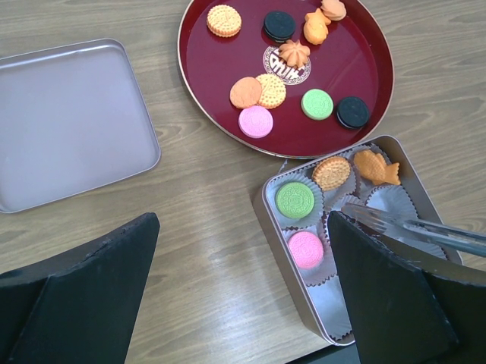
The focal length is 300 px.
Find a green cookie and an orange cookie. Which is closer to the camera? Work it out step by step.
Green cookie: at (294, 199), depth ≈ 35.1 cm
Orange cookie: at (223, 20), depth ≈ 40.0 cm
Comparison: 35.1 < 40.0
Closer: green cookie
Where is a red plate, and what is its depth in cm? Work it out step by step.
Position in the image: (351, 64)
Edge pixels: (184, 79), (393, 79)
Apparent span = 393 − 184 = 209 px
Physical span ≈ 28.7 cm
Depth = focal length × physical span / apparent span = 300 × 28.7 / 209 = 41.2 cm
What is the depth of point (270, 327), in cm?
32.9
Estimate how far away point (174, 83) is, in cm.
38.1
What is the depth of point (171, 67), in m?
0.39
